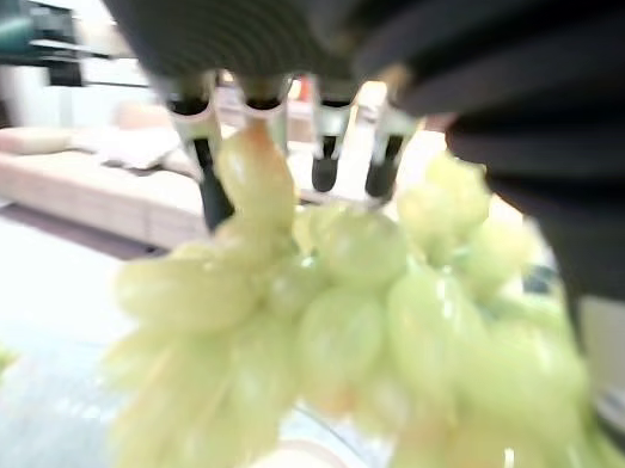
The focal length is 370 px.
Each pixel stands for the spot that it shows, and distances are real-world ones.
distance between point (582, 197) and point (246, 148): 8.5 centimeters
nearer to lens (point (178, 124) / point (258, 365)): point (258, 365)
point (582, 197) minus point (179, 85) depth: -2.1 centimeters
